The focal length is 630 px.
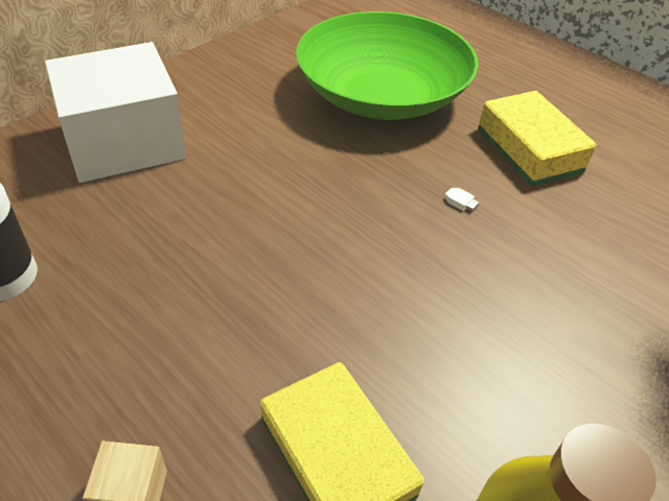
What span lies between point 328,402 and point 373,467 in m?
0.05

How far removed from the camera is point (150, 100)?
0.54 m

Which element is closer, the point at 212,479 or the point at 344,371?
the point at 212,479

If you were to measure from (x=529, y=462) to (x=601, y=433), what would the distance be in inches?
1.56

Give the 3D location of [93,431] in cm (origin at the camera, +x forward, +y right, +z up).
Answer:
(40.6, -15.7, -11.8)

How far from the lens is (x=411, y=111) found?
0.61 meters

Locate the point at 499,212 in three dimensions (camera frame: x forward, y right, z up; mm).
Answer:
(572, 146, 34)

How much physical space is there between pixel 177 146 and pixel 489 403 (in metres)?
0.35

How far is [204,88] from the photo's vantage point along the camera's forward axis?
0.69 m

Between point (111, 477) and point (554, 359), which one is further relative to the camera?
point (554, 359)

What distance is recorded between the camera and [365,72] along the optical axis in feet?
2.35

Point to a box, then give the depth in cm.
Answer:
[116,111], 53.5 cm

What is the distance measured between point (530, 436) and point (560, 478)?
0.22 metres

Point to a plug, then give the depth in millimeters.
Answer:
(461, 199), 570 millimeters

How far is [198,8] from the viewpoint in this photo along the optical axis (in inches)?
28.21

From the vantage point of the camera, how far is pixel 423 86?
2.295ft

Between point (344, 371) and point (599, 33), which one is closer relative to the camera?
point (344, 371)

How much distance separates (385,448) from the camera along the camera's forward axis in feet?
1.26

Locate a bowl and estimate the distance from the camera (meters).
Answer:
(386, 64), 0.726 meters

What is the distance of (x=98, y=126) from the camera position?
538 millimetres
